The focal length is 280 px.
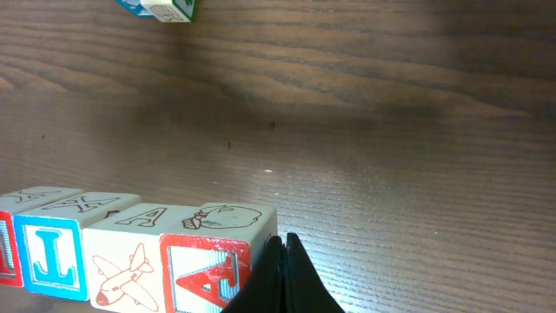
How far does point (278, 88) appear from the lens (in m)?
0.212

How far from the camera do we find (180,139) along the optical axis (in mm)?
231

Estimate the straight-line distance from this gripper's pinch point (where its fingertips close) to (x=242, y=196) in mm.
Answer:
120

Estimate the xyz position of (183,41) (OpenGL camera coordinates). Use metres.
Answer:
(-0.078, 0.097, -0.239)

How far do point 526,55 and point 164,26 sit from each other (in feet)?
0.875

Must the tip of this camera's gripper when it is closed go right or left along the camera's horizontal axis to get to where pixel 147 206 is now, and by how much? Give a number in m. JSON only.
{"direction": "left", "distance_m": 0.052}

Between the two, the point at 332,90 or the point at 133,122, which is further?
the point at 133,122

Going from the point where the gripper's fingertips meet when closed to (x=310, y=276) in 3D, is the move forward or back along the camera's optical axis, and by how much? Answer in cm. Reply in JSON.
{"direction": "back", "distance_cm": 2.9}

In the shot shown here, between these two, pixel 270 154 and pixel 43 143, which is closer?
pixel 270 154

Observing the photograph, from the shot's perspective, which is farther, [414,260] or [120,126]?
[120,126]

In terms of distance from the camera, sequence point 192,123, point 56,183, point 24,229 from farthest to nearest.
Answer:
point 56,183 > point 192,123 > point 24,229

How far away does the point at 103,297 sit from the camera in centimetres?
9.2

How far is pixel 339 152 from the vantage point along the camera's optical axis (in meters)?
0.196

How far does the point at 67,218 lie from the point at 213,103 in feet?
0.484

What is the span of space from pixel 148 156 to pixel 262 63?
12.3cm

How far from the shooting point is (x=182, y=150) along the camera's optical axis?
230 mm

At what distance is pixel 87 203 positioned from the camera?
114mm

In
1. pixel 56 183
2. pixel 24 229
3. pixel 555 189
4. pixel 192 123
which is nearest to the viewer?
pixel 24 229

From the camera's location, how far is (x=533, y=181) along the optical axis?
16.4 cm

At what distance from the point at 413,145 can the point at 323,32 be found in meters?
0.103

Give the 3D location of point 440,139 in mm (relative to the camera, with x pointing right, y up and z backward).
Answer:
(106, 10, -179)

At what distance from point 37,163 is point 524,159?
0.396 metres

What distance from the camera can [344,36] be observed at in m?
0.202

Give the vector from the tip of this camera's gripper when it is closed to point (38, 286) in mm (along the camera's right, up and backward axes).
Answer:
(-85, -12, -5)

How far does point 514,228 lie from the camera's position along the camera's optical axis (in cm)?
16.4

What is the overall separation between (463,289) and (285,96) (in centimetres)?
16.9

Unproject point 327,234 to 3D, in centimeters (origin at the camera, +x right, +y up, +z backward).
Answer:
(3.6, -5.4, -19.3)
